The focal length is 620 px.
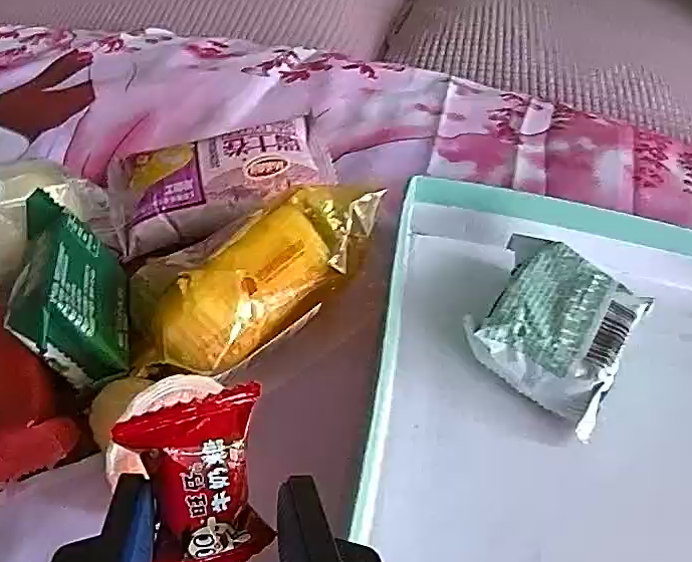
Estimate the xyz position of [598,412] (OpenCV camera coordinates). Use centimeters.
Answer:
(9.6, 4.6, 21.5)

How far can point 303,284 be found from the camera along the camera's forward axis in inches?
8.24

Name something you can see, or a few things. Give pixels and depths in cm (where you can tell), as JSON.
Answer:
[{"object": "small red candy", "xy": [204, 471], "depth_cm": 10.9}, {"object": "teal-rimmed tray", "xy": [396, 345]}]

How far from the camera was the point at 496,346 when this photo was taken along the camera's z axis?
8.37 inches

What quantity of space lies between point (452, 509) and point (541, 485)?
3.4 centimetres

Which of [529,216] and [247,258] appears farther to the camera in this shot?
[529,216]

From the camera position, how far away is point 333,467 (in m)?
0.198

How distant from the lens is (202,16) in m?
0.494

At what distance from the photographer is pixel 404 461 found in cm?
19.9

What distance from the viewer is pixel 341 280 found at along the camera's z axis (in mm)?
223

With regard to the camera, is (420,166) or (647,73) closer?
(420,166)

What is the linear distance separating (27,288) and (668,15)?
0.636 metres

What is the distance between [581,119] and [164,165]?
0.266 meters

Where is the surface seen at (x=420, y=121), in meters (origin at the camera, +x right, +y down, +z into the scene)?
(0.045, -0.092, 0.351)

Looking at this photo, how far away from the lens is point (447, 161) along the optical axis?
0.323 m

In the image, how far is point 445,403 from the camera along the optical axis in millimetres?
216

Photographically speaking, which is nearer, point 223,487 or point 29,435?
point 223,487

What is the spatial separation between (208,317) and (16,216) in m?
0.102
